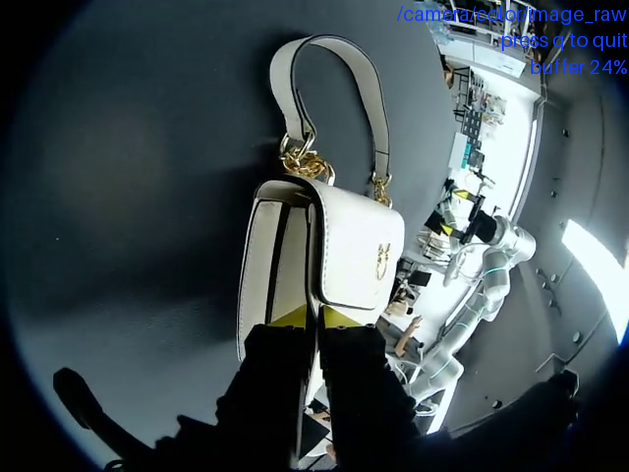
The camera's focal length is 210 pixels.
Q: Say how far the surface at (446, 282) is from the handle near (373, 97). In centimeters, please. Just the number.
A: 223.4
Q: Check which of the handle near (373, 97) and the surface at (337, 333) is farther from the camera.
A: handle near (373, 97)
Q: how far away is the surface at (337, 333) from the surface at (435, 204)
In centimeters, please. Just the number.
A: 151.9
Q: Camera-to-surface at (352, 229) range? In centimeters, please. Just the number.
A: 11.7
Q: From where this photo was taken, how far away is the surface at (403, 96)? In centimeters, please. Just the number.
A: 22.4
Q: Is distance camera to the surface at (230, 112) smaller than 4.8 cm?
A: No
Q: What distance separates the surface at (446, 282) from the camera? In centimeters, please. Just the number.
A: 182.7
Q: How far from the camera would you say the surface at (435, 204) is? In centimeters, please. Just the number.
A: 130.4
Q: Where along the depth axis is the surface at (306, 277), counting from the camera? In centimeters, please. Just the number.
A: 10.2
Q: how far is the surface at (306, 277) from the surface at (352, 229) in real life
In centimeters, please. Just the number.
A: 3.8
